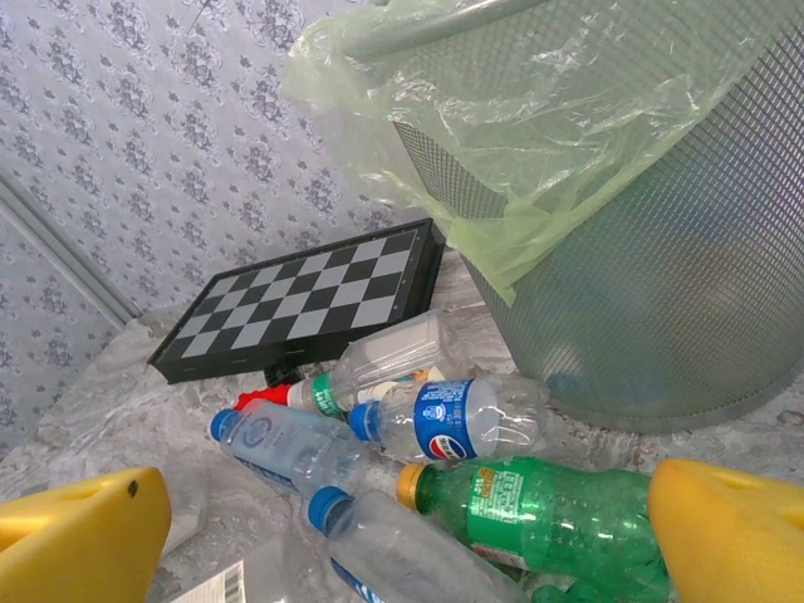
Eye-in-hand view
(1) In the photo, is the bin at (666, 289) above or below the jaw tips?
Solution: above
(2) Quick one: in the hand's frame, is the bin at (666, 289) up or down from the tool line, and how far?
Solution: down 0.024 m
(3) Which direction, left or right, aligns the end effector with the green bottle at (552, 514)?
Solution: right
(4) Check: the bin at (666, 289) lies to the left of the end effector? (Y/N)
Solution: N
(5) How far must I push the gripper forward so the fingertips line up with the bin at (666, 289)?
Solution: 0.148 m
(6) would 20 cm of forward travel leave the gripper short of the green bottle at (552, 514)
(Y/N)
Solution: N
